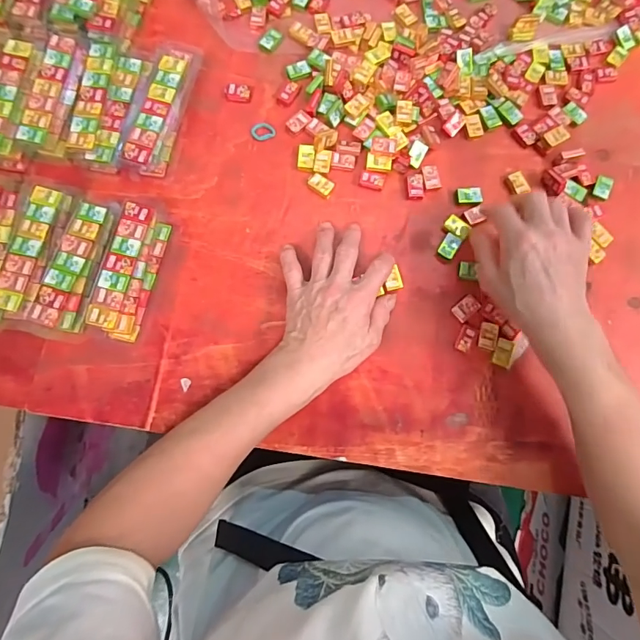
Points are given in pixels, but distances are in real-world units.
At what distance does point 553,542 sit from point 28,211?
3.466ft

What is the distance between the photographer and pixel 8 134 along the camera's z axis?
409 millimetres

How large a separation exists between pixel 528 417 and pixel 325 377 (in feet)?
0.666

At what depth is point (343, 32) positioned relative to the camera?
46.0 centimetres

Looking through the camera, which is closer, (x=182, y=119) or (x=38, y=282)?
(x=38, y=282)

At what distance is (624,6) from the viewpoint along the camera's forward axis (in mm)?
477

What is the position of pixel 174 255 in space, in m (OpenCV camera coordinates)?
(-0.144, -0.065, 0.427)

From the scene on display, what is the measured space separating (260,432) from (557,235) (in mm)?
289

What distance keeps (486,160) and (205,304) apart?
330mm

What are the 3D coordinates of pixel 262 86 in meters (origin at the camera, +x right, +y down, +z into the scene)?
(-0.063, -0.256, 0.461)

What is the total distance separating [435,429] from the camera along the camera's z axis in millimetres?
408

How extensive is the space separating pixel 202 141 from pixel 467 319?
32.8 centimetres

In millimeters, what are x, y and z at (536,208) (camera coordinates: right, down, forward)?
(182, -94, 357)

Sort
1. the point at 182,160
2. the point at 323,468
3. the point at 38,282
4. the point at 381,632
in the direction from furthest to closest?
the point at 323,468, the point at 182,160, the point at 38,282, the point at 381,632

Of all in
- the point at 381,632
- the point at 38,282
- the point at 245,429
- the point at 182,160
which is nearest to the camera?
the point at 381,632

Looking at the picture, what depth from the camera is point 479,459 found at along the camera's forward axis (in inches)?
15.90

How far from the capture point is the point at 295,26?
47.1cm

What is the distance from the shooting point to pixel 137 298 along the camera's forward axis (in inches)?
15.99

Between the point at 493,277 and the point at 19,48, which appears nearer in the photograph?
the point at 493,277

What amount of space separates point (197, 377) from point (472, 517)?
333 mm

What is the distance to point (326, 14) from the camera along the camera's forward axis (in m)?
0.474

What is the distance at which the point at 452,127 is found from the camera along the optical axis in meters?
0.451

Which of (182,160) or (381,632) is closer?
(381,632)
